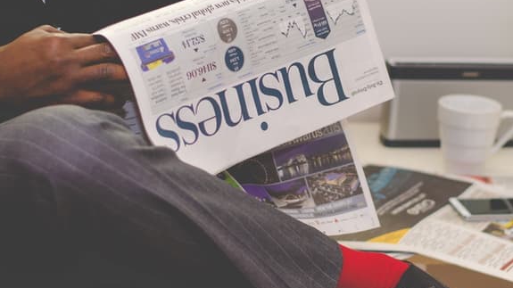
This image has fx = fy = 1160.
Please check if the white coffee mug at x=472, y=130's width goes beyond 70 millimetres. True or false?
true

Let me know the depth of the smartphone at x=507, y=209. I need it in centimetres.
159.7 centimetres

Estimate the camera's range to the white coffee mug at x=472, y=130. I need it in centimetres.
170.1 centimetres

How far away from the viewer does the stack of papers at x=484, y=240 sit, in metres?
1.526 metres

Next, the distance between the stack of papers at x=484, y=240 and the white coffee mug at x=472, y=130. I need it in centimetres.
22.2 centimetres

